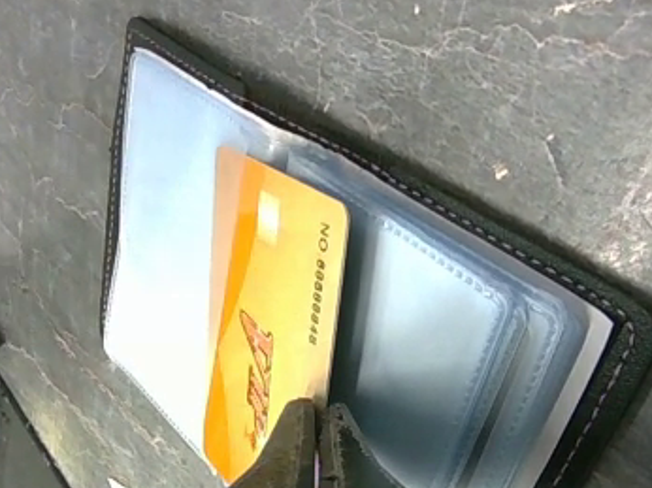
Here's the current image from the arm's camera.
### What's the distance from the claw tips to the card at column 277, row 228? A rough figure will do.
4 centimetres in a straight line.

